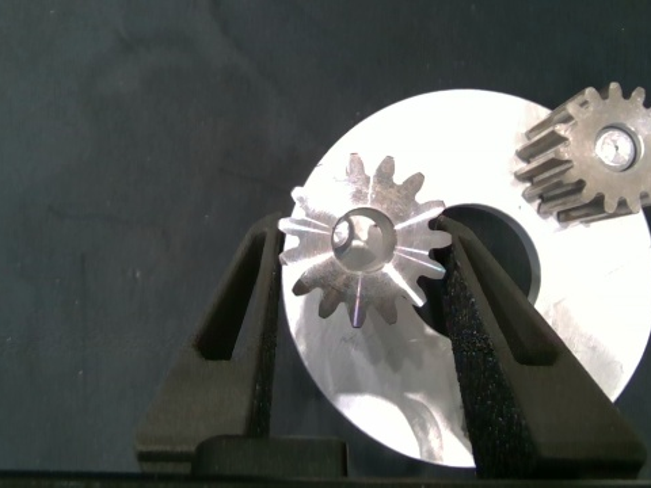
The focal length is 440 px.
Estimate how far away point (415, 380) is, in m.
0.159
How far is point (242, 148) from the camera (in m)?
0.170
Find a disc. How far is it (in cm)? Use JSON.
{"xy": [449, 133], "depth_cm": 16.7}
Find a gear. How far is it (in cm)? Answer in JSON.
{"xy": [597, 153], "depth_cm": 13.7}
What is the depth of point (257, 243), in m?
0.104
